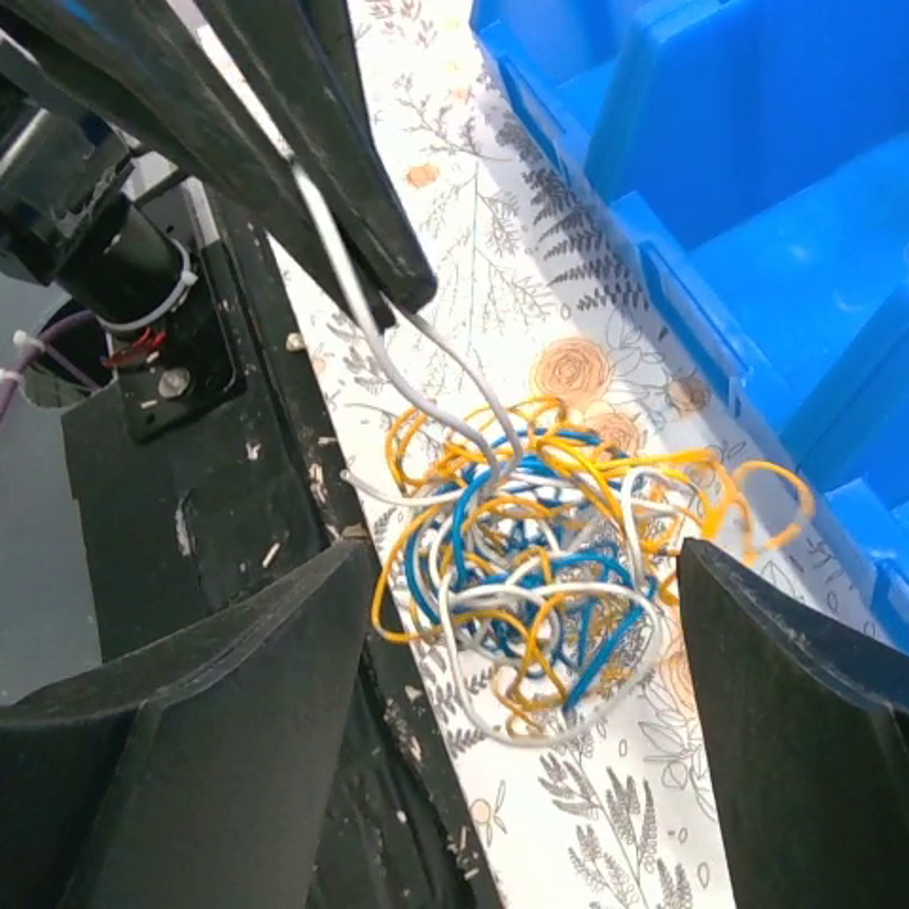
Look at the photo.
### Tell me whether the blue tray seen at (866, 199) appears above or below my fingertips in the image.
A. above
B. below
A

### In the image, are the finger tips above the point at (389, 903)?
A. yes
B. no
A

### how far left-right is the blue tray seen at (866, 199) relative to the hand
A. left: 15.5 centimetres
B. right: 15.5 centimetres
B

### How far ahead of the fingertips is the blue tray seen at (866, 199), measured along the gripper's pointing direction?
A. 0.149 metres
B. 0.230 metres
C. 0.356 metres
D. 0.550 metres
B

